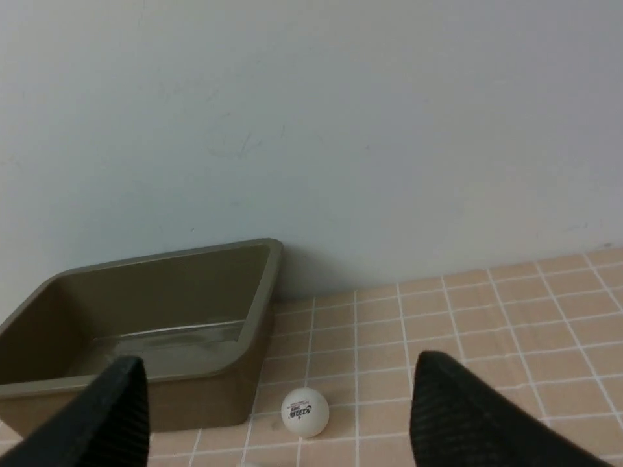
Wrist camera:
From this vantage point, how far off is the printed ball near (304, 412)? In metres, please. 0.481 metres
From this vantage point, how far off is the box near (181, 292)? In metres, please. 0.691 metres
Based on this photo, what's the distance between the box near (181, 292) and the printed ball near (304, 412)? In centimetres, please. 25.9 centimetres
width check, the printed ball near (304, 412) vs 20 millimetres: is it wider yes
